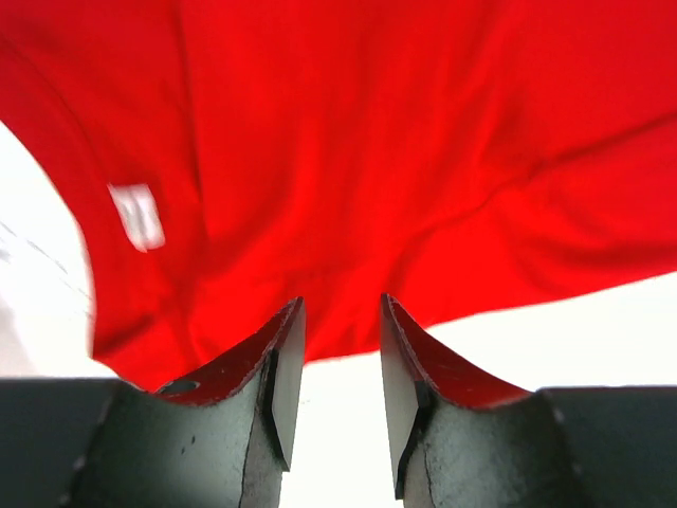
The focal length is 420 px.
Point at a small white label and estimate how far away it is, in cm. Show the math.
Pixel: (134, 201)
Endpoints: (128, 187), (153, 248)
Size in pixels = √((153 - 128)² + (248 - 187)²) = 66 px
Real size ≈ 3.4 cm
Depth = focal length · real size / size in pixels = 420 · 3.4 / 66 = 21.6 cm
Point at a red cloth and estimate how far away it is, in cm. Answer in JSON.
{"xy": [459, 158], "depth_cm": 22.8}
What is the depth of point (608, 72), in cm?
22.7
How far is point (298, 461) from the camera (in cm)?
29.6
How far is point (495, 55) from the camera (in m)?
0.211
